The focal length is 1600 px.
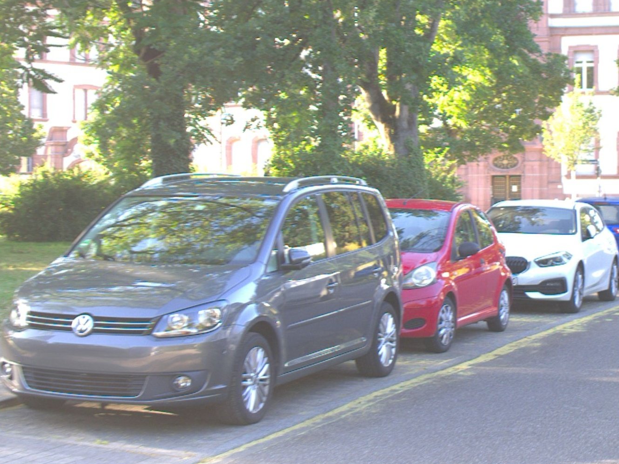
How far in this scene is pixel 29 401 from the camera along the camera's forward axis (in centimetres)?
1121

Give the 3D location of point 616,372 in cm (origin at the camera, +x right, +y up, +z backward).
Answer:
(273, -124, -1417)

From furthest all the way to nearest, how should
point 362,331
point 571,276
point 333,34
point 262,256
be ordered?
point 333,34, point 571,276, point 262,256, point 362,331

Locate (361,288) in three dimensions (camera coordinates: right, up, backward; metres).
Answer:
(0.40, -0.44, -12.45)

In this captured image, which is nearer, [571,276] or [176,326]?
[176,326]

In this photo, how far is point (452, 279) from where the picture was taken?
606 inches

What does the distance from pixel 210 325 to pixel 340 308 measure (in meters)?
1.85

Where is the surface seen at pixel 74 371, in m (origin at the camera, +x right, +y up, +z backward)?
(-1.50, -0.89, -10.26)

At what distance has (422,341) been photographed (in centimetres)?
1522

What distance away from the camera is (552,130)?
67.0 m

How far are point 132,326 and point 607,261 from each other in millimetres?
12438

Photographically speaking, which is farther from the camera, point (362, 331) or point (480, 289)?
point (480, 289)

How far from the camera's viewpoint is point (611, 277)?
2194 cm

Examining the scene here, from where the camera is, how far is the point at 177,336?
1023cm

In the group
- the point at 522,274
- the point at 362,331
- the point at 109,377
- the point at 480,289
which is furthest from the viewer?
the point at 522,274

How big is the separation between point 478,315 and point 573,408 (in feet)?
15.4

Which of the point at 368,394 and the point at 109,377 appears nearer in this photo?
the point at 109,377

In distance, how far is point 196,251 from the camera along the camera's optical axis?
12.7 metres

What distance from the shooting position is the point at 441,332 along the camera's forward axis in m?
15.2

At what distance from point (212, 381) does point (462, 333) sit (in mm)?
5777

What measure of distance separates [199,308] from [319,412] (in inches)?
59.5

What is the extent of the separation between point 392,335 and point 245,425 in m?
2.85

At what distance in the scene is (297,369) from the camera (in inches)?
448
